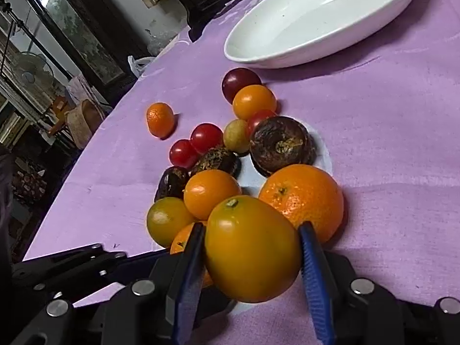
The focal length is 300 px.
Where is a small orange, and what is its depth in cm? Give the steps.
Pixel: (254, 98)
Edge pixels: (233, 108), (273, 94)
Span in pixels = sqrt((273 - 233)^2 + (108 - 94)^2) = 42 px
Physical span ≈ 3.6 cm
Distance = focal length * physical span / span in pixels = 300 * 3.6 / 42 = 25.7 cm
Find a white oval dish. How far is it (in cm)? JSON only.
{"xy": [335, 5], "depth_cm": 32.7}
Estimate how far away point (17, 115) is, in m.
3.402
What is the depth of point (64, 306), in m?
0.060
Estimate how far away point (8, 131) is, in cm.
333.0
